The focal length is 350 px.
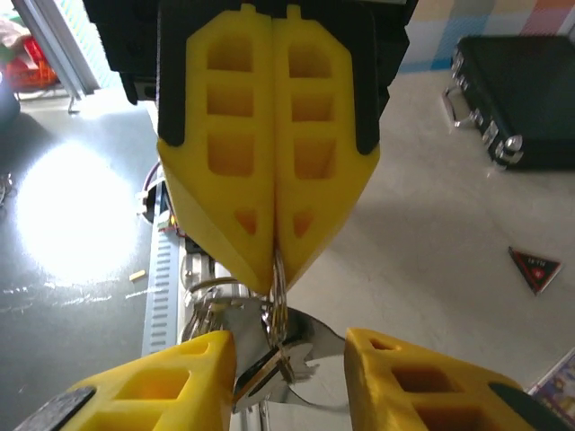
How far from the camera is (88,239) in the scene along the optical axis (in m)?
0.50

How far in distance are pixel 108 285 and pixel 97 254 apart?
0.176 ft

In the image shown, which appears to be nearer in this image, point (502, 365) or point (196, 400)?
point (196, 400)

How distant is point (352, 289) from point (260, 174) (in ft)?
1.31

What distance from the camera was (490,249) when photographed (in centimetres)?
47.9

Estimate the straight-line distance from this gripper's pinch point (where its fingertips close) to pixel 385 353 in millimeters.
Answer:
28

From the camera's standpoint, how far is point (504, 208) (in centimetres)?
51.7

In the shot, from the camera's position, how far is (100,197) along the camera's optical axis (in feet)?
1.79

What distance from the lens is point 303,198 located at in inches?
3.05

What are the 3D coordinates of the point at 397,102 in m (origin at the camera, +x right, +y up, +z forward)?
(0.214, 0.214, 0.660)

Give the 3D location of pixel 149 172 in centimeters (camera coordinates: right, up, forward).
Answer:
(-21.2, 7.0, 55.8)

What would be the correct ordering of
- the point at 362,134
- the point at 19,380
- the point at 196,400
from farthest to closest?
1. the point at 19,380
2. the point at 362,134
3. the point at 196,400

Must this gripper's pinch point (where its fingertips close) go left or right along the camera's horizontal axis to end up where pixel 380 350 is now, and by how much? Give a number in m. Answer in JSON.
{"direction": "right", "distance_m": 0.020}

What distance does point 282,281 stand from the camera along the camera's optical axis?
7.6 cm

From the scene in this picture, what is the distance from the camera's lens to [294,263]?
0.08 metres

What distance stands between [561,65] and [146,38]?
2.450ft

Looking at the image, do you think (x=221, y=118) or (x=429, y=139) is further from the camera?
(x=429, y=139)

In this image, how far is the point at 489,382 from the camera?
0.208 ft

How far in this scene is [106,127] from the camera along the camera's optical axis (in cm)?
63.7

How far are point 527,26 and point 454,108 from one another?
0.956 feet

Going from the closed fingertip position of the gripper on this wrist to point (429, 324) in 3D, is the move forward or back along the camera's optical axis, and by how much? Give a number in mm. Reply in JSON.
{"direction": "forward", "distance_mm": 331}

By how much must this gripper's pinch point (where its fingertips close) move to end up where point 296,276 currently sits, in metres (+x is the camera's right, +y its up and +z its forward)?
(0.001, 0.022, -0.013)

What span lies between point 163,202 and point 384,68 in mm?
468

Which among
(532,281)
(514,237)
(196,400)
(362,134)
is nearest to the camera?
(196,400)

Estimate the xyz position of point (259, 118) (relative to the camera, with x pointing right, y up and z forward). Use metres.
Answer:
(-0.005, 0.022, 0.079)

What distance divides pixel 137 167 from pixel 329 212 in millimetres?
565

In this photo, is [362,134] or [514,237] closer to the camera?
[362,134]
